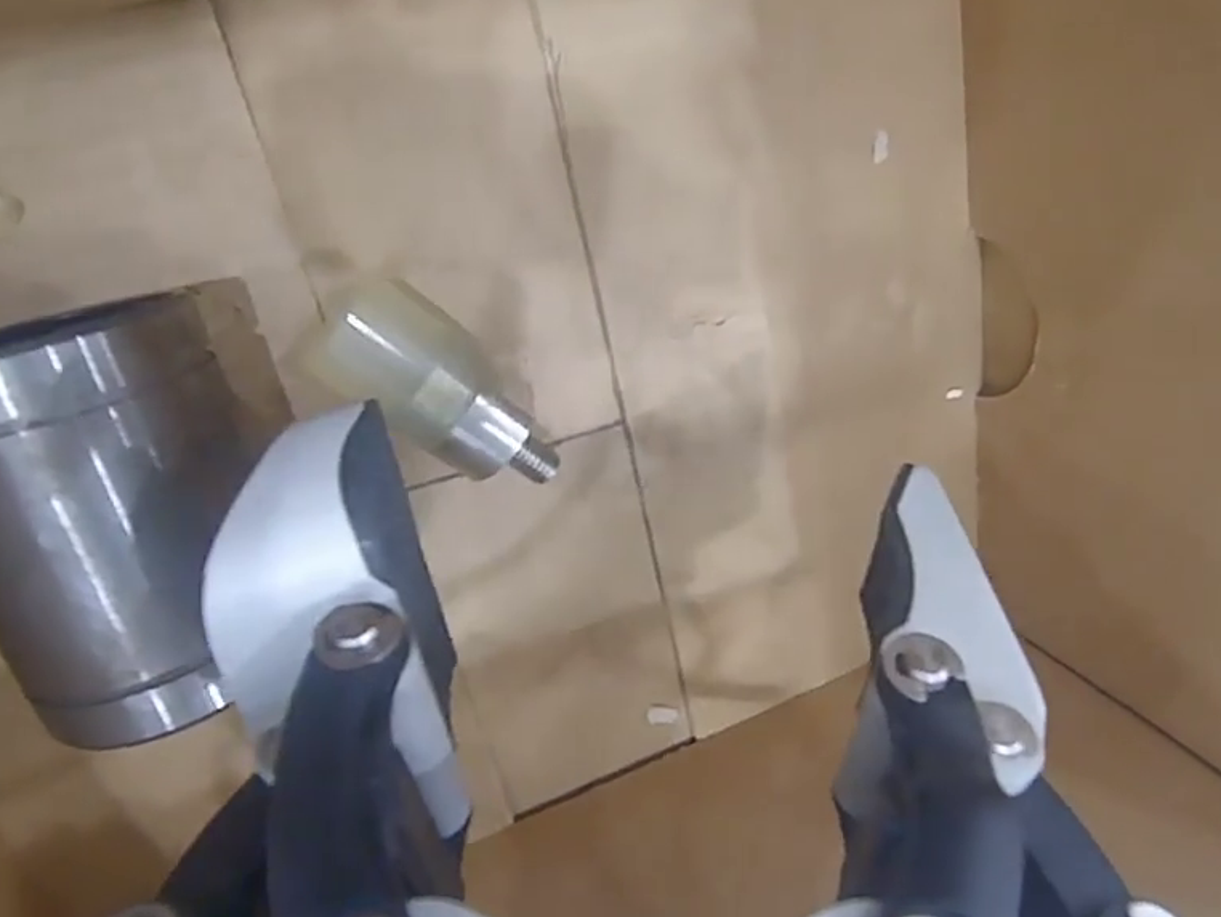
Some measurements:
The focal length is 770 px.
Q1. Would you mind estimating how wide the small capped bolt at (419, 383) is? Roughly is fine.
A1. about 3 cm

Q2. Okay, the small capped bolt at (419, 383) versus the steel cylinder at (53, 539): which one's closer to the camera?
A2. the steel cylinder

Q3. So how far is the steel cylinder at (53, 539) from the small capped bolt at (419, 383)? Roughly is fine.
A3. about 7 cm

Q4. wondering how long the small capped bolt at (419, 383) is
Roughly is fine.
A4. about 6 cm

